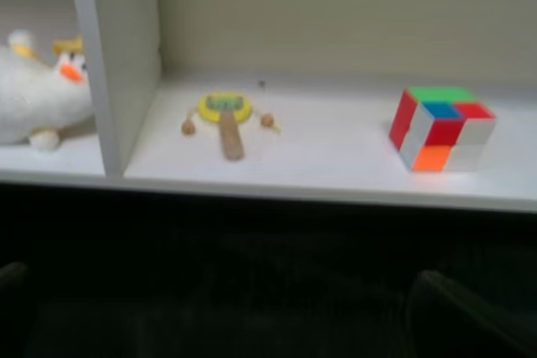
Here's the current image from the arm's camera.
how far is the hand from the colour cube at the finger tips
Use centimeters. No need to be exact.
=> 25
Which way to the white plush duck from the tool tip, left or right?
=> left
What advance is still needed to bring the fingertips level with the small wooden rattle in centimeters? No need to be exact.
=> 27
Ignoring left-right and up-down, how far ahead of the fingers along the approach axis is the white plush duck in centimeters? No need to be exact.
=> 20
